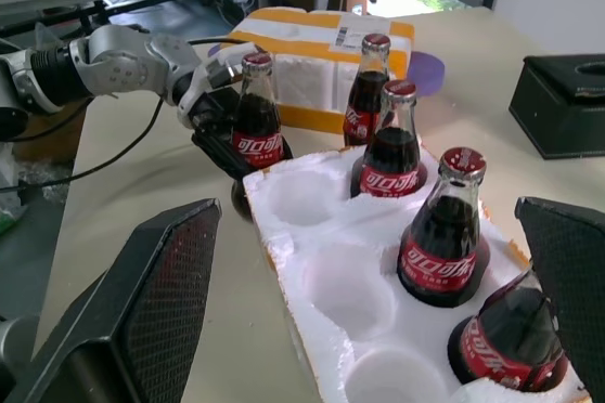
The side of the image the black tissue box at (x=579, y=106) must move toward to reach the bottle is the left.
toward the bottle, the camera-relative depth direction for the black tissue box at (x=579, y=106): closer
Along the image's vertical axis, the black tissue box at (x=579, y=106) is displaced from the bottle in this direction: up.
